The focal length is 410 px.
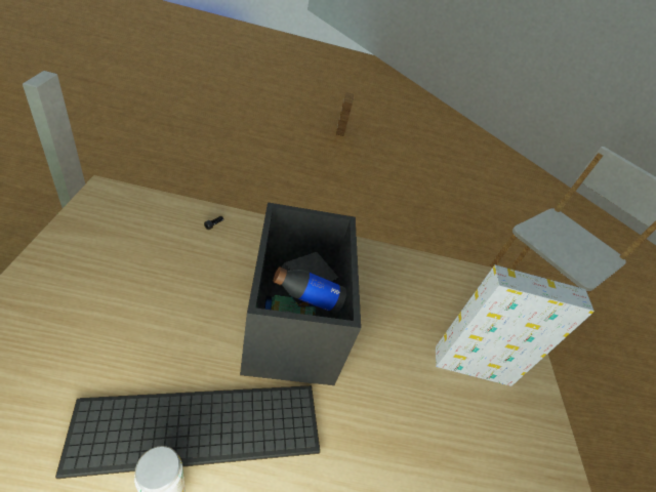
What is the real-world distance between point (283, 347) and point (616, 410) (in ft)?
6.42

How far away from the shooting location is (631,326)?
237.6 centimetres

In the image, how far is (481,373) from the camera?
947mm

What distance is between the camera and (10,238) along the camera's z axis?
193.0cm

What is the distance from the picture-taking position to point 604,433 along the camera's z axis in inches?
72.64

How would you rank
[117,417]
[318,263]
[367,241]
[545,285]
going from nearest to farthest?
[117,417] → [545,285] → [318,263] → [367,241]

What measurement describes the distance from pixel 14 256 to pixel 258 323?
5.702 ft

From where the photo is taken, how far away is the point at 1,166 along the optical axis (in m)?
2.25

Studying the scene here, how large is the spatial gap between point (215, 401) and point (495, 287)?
1.867 feet

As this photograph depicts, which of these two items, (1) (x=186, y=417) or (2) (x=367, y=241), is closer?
(1) (x=186, y=417)

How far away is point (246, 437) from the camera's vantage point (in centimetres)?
74.8

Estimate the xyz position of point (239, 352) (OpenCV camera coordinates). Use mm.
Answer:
(-191, 228, 883)

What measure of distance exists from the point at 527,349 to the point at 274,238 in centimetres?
60.2

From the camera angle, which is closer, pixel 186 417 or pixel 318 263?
pixel 186 417

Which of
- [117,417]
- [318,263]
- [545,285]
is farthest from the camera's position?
[318,263]

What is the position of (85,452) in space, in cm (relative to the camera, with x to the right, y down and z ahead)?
(-40.2, 34.2, 68.0)

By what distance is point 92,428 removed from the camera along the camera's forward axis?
0.71 m

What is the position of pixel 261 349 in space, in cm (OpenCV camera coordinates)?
(-12.4, 19.4, 77.3)

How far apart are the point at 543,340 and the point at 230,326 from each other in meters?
0.66

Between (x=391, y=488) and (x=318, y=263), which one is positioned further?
(x=318, y=263)

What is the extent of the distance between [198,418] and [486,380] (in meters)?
0.64

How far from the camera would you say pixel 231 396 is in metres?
0.80

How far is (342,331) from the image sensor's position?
729mm
